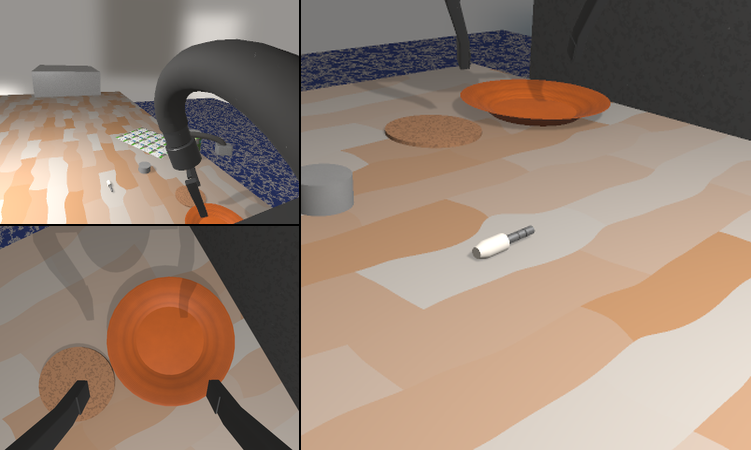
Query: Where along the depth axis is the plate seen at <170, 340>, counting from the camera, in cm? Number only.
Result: 20
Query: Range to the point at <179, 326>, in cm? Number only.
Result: 20
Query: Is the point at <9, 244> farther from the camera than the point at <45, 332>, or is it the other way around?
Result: point at <9, 244>
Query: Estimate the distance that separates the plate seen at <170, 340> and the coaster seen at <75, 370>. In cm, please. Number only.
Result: 13
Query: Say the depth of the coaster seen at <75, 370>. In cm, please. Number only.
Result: 19
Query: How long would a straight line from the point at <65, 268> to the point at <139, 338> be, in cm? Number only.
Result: 14
